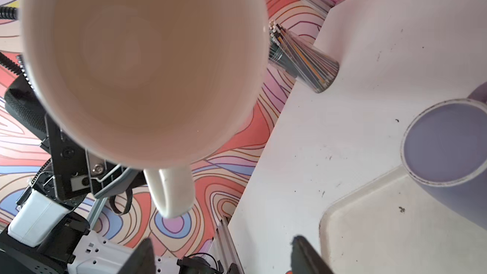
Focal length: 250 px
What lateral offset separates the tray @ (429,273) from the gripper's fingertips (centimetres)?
21.0cm to the right
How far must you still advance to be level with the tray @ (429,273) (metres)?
0.086m
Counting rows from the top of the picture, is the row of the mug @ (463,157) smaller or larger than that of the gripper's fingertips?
Smaller
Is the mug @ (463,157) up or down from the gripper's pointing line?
Down
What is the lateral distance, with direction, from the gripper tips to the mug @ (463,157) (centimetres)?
18.6cm to the right
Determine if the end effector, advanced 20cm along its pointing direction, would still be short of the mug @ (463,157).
No
